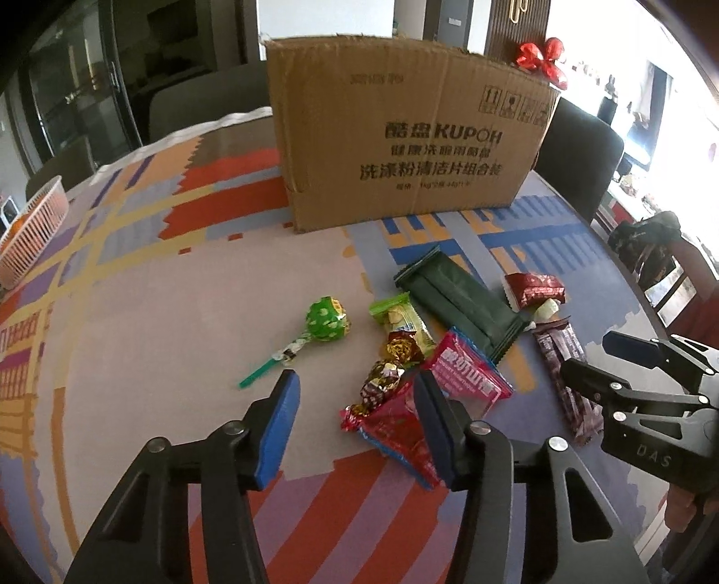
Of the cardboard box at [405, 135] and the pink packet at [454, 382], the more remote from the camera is the cardboard box.
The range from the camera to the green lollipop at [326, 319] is 15.2 centimetres.
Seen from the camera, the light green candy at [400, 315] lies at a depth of 16.1 centimetres.
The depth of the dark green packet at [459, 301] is 17.5 centimetres.
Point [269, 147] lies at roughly 32.5 centimetres from the camera.
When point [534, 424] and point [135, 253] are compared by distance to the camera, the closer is point [534, 424].
